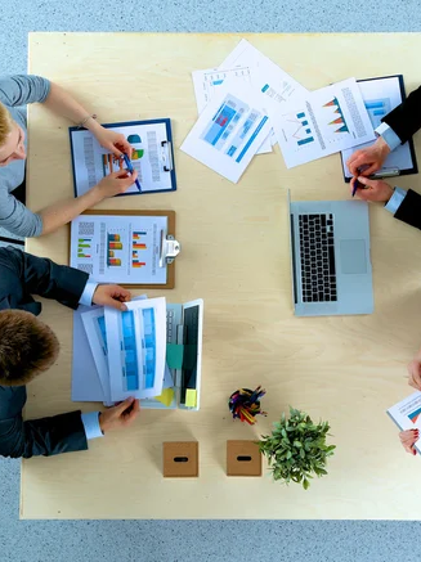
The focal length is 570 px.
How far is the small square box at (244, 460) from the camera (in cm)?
160.2
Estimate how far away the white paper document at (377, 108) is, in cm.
173.1
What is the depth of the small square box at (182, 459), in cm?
159.6
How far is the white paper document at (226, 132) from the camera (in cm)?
170.1
